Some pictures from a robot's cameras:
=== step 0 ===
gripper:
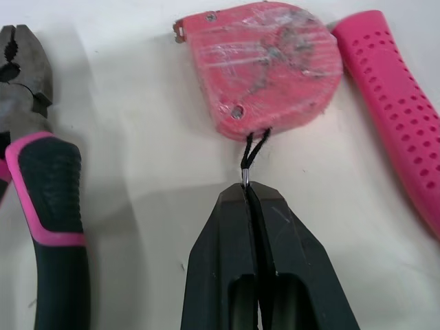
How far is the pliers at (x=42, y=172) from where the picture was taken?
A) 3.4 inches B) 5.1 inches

A

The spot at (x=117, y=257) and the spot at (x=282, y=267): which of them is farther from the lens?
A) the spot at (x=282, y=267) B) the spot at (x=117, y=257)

B

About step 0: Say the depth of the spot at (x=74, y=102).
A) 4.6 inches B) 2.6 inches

A

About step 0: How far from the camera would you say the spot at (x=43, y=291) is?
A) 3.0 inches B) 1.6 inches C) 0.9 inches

A

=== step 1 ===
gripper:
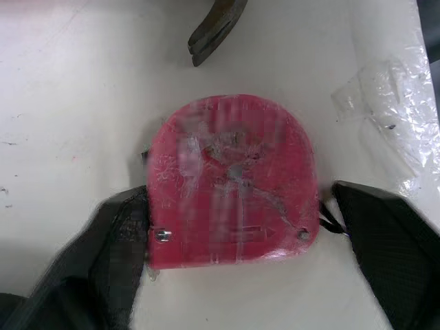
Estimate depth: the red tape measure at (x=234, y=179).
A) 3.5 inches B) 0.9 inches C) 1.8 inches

A

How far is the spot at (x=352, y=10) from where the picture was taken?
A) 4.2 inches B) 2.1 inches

A

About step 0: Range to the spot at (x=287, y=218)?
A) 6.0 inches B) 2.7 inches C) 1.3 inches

B

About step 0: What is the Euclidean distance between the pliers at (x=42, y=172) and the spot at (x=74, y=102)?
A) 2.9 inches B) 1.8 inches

B

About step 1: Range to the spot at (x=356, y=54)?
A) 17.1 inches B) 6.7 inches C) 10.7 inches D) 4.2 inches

D

